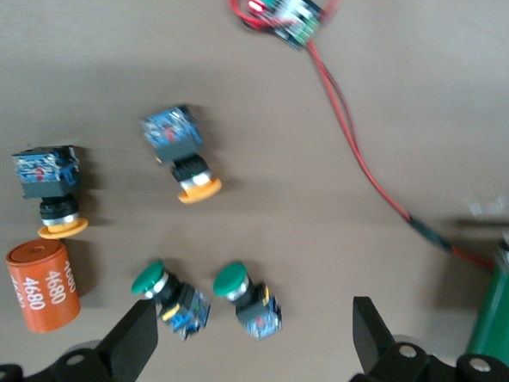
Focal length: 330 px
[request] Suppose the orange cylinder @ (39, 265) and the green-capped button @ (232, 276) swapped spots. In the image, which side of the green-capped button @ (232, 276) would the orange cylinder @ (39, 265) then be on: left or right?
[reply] right
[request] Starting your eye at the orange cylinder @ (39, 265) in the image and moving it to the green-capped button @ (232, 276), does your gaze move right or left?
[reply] right
